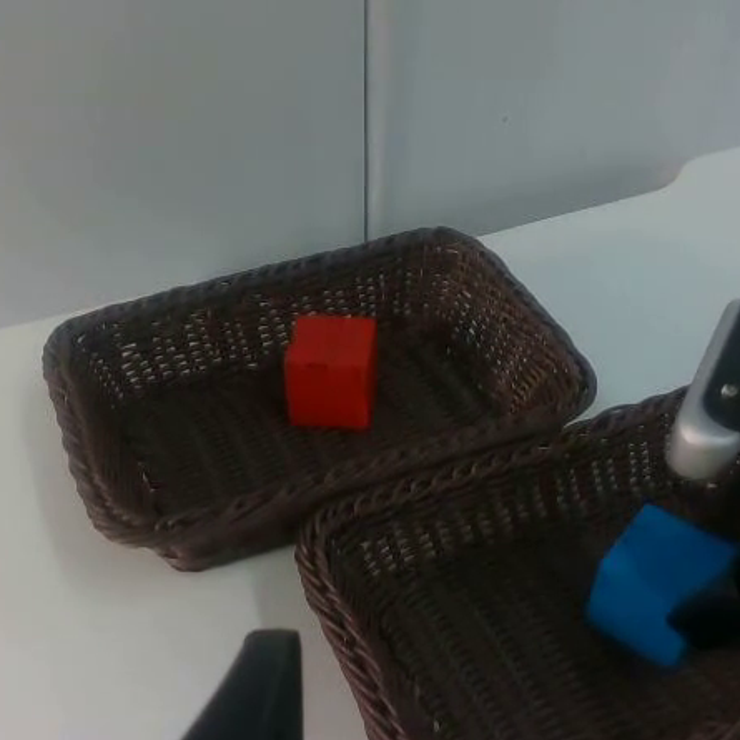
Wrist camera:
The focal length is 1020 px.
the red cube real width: 52 mm
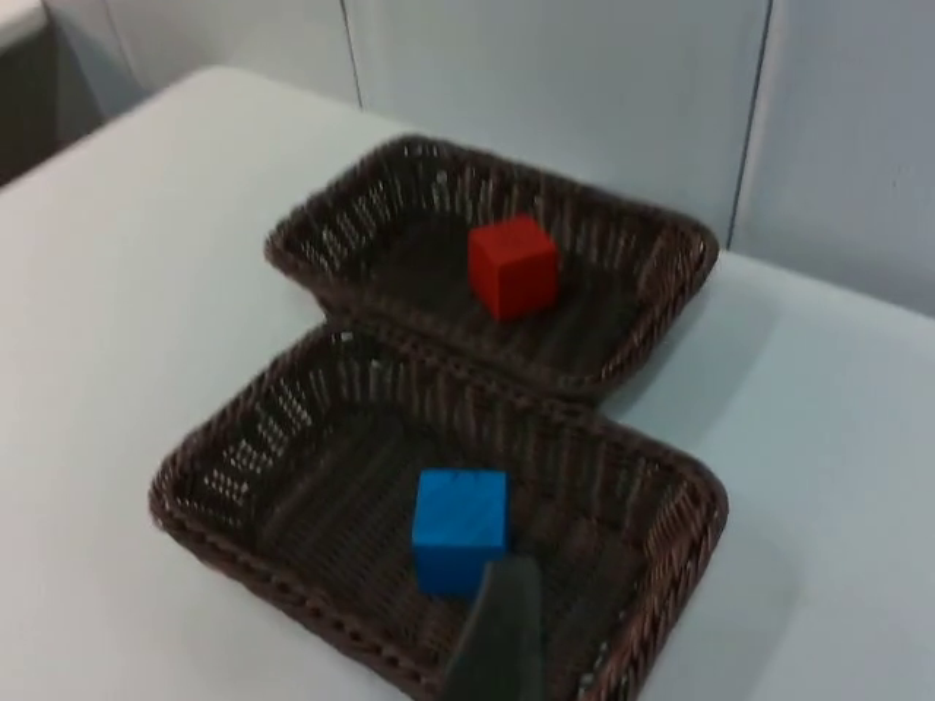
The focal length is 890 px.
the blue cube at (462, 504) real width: 51 mm
